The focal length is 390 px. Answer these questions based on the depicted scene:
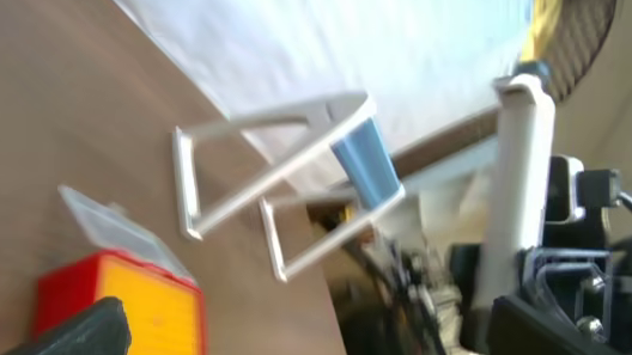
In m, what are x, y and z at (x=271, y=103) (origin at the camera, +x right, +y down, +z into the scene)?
(-0.095, -0.156, 0.816)

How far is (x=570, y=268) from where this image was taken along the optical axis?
22.9 centimetres

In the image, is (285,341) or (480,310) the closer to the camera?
(480,310)

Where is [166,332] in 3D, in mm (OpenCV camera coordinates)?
(-114, 119, 291)

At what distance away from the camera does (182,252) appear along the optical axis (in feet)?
1.51

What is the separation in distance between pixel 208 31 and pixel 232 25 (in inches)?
1.59

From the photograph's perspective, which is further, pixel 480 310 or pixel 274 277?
pixel 274 277

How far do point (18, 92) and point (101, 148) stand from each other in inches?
3.57

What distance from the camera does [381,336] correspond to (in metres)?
2.11

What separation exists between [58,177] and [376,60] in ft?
2.11

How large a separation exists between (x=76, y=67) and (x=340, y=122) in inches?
11.65

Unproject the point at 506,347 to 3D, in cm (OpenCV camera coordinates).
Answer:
(4.1, 3.6, 8.4)

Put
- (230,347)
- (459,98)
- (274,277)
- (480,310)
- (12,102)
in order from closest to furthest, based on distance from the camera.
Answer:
(480,310) < (12,102) < (230,347) < (274,277) < (459,98)

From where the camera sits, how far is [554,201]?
9.76 inches

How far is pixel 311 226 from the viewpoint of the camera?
1.15 m

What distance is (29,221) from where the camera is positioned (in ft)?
0.91

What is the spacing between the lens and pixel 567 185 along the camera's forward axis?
0.24 meters

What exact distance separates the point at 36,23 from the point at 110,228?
0.711 ft

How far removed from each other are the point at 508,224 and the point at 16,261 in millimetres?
329

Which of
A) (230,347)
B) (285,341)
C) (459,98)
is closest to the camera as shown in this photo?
(230,347)

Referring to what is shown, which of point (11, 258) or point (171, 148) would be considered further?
point (171, 148)

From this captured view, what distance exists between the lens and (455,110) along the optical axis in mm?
1071

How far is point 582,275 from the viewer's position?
223mm
